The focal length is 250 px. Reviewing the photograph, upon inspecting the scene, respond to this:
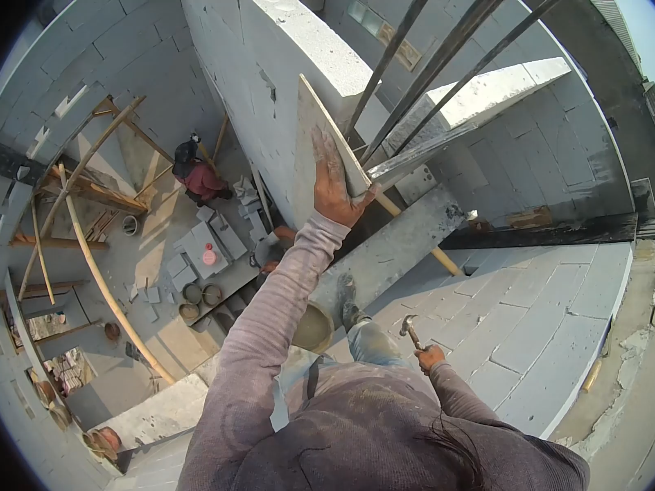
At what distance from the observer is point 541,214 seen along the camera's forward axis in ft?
3.923

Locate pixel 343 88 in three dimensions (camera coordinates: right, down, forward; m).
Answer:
(0.018, -0.217, 0.299)

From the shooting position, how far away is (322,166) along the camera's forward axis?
377 millimetres

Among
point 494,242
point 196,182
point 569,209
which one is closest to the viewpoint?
point 569,209

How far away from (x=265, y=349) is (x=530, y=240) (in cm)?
162.6

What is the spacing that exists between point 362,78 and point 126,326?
1.849 m

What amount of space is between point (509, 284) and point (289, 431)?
1.277 meters

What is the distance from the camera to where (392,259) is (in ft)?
4.730

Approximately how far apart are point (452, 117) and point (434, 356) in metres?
0.594

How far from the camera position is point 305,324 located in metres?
1.346

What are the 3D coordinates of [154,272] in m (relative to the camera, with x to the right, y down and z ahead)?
(-2.441, 0.389, 2.930)

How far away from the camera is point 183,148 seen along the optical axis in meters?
1.786

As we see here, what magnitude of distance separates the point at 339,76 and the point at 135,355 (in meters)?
4.641

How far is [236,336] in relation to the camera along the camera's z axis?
343 mm

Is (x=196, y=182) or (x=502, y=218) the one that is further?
(x=196, y=182)

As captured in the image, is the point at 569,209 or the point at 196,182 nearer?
the point at 569,209

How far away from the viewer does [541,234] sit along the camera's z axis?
1.150 metres

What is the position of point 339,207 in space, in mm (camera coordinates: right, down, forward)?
(17, -57, 374)

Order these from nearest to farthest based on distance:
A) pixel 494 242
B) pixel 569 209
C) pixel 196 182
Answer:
pixel 569 209, pixel 494 242, pixel 196 182

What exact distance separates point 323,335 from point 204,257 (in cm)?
168.6

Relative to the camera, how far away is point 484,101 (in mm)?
348

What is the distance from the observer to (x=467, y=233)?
1.891 metres
